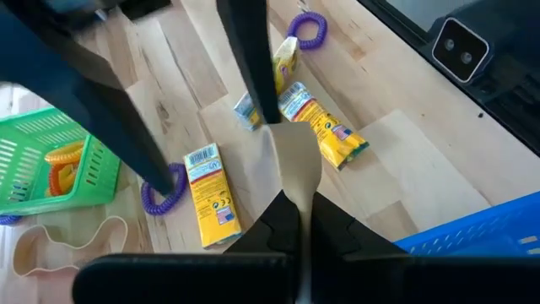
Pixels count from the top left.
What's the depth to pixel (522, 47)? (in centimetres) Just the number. 19.1
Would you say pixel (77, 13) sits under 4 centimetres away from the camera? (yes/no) No.
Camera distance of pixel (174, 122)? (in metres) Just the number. 0.316
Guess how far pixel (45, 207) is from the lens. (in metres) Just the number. 0.271
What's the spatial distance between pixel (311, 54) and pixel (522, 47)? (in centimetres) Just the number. 17.6
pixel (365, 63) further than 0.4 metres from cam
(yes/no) No.
